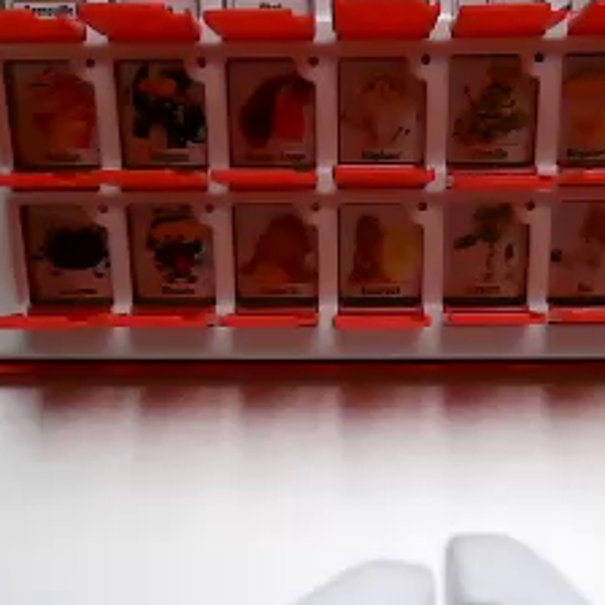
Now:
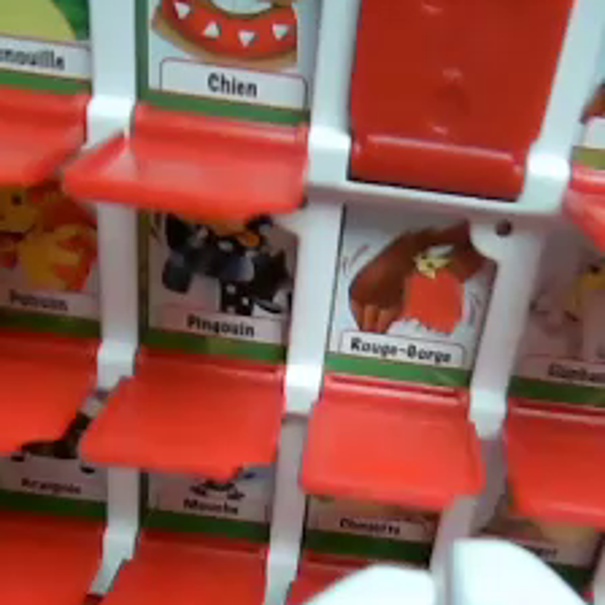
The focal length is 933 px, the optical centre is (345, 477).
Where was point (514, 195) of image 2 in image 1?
[311, 35]
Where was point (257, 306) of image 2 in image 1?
[189, 140]
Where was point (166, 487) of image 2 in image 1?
[148, 279]
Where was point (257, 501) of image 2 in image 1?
[206, 280]
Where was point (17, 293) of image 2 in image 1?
[50, 153]
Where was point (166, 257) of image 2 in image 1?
[134, 116]
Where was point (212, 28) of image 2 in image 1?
out of view
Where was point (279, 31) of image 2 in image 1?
out of view
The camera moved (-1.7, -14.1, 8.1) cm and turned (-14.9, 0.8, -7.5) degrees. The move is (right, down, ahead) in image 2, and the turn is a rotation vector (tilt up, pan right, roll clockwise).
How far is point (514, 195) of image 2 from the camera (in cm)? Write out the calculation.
In image 1: (311, 35)
Lens distortion: small
Without the rotation = (311, 35) rotated by (14.9, -0.8, 7.5) degrees = (377, -314)
Disparity in y = -314 - 195 = -509 px
Pixels from centre = -314 - 477 = -791 px
Depth = (focal length * move down - pixels from centre * move ahead) / disparity = (933 * (-14.1) - (-791) * 8.1) / (-509) = (-13155.3 - (-6407.1)) / (-509) = -6748.2 / (-509) = 13.3 cm
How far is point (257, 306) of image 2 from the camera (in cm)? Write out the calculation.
In image 1: (189, 140)
Lens distortion: small
Without the rotation = (189, 140) rotated by (14.9, -0.8, 7.5) degrees = (221, -194)
Disparity in y = -194 - 306 = -500 px
Pixels from centre = -194 - 477 = -671 px
Depth = (focal length * move down - pixels from centre * move ahead) / disparity = (933 * (-14.1) - (-671) * 8.1) / (-500) = (-13155.3 - (-5435.1)) / (-500) = -7720.2 / (-500) = 15.4 cm
